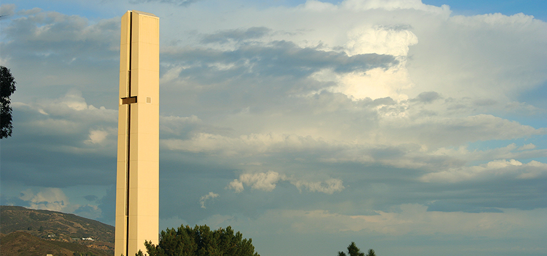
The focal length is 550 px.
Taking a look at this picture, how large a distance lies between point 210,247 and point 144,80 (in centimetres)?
1456

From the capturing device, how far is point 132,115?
44.5 metres

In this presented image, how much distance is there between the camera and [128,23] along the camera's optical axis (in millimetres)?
45188

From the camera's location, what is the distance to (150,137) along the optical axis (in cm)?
4481

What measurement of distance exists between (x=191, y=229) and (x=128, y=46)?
52.2 ft

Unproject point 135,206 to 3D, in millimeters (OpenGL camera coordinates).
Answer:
(-10965, -6280, -43438)

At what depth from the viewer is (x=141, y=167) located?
43.9 meters

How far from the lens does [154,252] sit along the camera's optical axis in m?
40.9

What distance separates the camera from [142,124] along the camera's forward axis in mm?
44344

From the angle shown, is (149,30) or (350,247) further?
(350,247)

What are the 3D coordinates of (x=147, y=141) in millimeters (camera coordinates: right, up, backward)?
(-10300, -1108, -44594)

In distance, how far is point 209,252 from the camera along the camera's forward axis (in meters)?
41.2

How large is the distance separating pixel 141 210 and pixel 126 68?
11726 millimetres

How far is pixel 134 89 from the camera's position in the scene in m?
44.6

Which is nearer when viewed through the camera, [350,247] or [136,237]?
[136,237]

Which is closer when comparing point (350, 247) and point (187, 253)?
point (187, 253)

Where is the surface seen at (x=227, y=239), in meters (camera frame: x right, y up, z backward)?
(-3.69, -8.93, -43.91)

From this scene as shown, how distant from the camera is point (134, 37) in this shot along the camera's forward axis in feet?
147

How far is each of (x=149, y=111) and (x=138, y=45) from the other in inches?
213

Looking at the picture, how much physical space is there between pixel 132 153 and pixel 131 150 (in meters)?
0.27

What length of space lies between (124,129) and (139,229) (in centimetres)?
826
